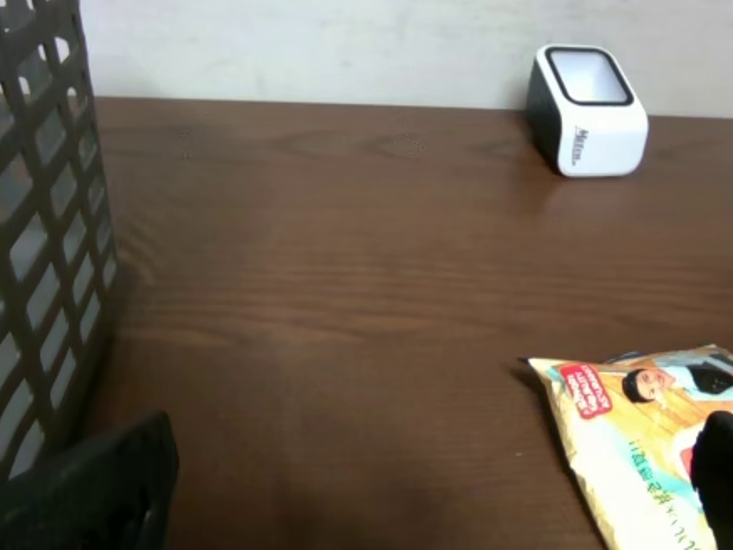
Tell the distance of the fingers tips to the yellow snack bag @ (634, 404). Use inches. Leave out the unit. 8.0
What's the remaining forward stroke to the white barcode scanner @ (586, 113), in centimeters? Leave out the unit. 41.1
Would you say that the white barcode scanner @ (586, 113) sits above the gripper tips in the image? yes
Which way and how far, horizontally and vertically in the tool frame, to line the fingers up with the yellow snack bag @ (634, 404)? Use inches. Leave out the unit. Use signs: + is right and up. 3.9, -4.5
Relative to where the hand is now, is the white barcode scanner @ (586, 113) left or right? right
